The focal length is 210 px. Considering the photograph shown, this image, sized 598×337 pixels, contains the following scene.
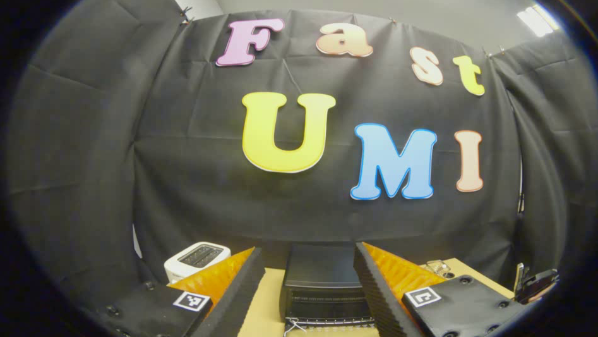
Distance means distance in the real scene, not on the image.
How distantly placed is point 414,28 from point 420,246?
4.072ft

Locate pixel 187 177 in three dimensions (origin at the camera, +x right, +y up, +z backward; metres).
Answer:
(-0.444, -0.044, -0.723)

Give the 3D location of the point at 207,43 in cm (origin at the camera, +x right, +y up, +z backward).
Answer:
(-47.1, 70.6, -76.1)

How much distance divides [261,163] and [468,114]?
1.002 m

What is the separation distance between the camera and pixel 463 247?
0.672m

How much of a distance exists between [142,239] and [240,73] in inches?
39.33

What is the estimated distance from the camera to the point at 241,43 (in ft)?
2.521

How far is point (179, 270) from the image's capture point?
380 mm

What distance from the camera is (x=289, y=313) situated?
0.384 metres

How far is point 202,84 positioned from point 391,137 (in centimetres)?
84.0

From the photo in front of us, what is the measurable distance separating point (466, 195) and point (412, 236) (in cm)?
34.1

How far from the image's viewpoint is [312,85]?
29.24 inches

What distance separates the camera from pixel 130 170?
2.099 ft

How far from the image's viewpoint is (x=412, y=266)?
0.314 ft

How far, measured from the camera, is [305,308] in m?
0.442

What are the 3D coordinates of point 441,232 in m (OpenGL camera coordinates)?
(0.619, -0.326, -0.682)

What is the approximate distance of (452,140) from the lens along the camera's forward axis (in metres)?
0.695

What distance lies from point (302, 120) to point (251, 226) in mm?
499
